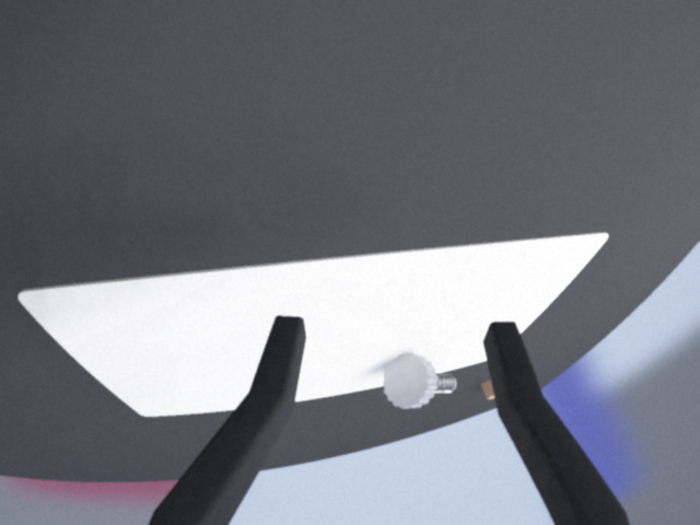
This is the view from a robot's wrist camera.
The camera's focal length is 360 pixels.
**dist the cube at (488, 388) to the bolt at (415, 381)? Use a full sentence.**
The Euclidean distance from the cube at (488, 388) to the bolt at (415, 381) measures 0.288 m.

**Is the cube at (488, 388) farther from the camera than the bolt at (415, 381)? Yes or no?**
Yes

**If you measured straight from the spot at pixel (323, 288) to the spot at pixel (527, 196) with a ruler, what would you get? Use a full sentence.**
Taking depth into account, the spot at pixel (323, 288) and the spot at pixel (527, 196) are 0.123 m apart.

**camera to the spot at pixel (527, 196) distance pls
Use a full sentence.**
The distance from the camera to the spot at pixel (527, 196) comes out to 0.178 m.

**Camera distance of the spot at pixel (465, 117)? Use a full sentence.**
The spot at pixel (465, 117) has a depth from the camera of 0.129 m.

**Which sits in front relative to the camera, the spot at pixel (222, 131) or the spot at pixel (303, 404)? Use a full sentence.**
For the spot at pixel (222, 131) versus the spot at pixel (303, 404), closer to the camera is the spot at pixel (222, 131).

